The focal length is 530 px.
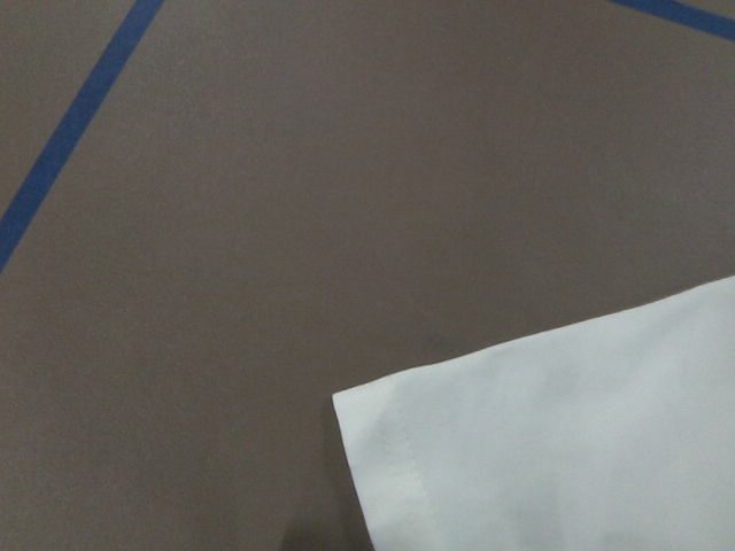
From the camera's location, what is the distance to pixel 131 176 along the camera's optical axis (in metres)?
0.187

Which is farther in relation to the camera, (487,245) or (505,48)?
(505,48)

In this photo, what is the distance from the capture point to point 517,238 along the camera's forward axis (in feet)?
0.590

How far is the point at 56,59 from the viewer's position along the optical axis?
7.88 inches

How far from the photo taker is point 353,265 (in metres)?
0.178

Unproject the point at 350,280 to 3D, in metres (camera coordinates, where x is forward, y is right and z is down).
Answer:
(0.176, -0.006, 0.001)

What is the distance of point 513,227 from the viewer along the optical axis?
0.181 meters

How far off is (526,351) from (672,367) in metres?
0.046

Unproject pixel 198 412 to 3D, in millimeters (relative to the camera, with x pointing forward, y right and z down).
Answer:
(165, -52, 41)

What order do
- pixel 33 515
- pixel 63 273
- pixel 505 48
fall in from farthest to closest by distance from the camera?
pixel 505 48 → pixel 63 273 → pixel 33 515

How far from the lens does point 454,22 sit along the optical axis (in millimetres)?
204

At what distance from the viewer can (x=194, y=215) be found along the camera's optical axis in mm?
183

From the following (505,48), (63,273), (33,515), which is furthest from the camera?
(505,48)

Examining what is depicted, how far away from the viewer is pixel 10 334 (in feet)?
0.564

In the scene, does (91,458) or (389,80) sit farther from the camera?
(389,80)

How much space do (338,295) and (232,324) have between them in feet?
0.116

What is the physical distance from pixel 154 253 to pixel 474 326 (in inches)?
4.28

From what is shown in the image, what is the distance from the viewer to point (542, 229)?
0.181m

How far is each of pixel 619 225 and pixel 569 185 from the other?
22mm

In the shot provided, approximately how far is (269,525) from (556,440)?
89mm

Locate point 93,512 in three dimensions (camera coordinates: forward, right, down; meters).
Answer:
(0.157, -0.081, 0.069)

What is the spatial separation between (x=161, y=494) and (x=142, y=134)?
0.399ft

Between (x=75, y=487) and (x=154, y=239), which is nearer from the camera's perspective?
(x=75, y=487)
